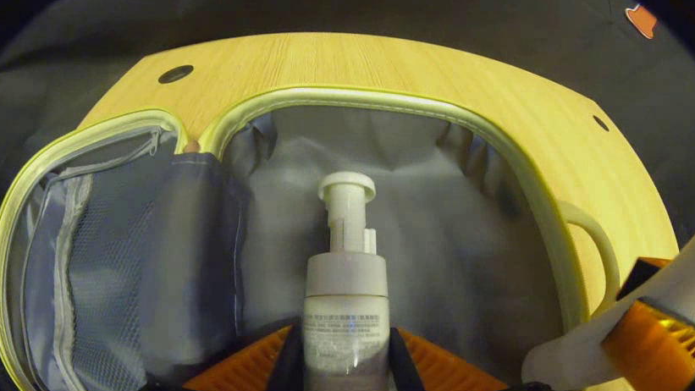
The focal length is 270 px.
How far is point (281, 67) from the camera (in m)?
0.335
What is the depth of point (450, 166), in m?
0.235
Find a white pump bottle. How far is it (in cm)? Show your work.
Position in the image: (346, 304)
Edges: (304, 313), (388, 313)
Size in the image = 388 − 304 = 84 px
Real size ≈ 4.2 cm
Distance from the camera = focal length × real size / size in the image = 270 × 4.2 / 84 = 13.5 cm
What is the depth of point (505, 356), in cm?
15.3
